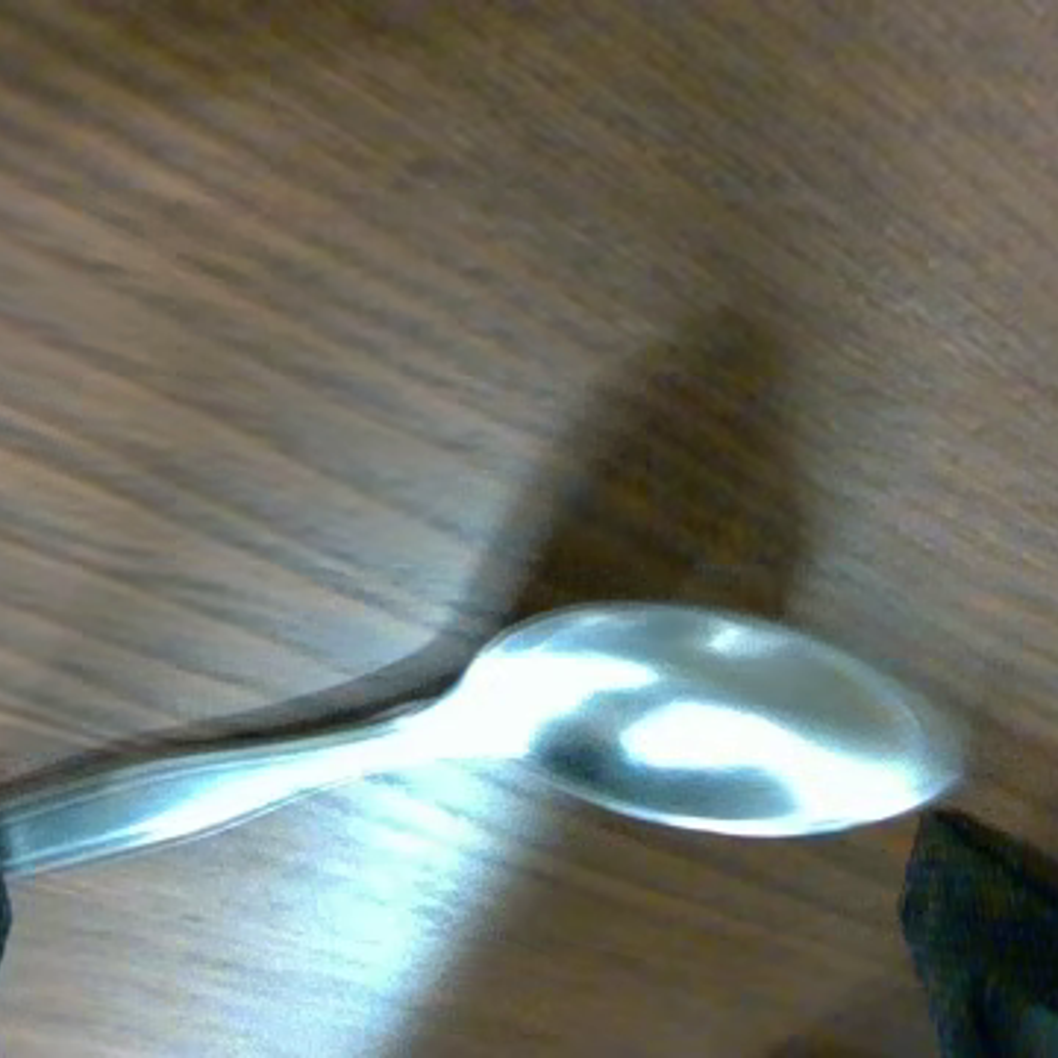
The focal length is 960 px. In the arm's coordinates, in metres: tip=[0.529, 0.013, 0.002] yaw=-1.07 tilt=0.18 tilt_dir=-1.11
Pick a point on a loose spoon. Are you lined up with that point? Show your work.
Loose spoon: pixel (697, 721)
Going straight down, the gripper lands at: (433, 789)
Gap right in the picture ~ 0.027 m
Gap up in the picture ~ 0.012 m
Picture right, in the arm's axes = (cos(yaw), sin(yaw)) = (cos(-1.07), sin(-1.07)) = (0.480, -0.877)
Picture up, in the arm's axes = (-sin(yaw), cos(yaw)) = (0.877, 0.480)
Move = gap right * picture right + gap up * picture up = 0.027 * (0.480, -0.877) + 0.012 * (0.877, 0.480) = (0.023, -0.018) m
Goal = tip + move = (0.529, 0.013) + (0.023, -0.018) = (0.552, -0.005) m
Distance to move = sqrt(0.023**2 + (-0.018)**2) = 0.029 m
Lined up (within 0.02 m)? 0.029 >= 0.02, so no
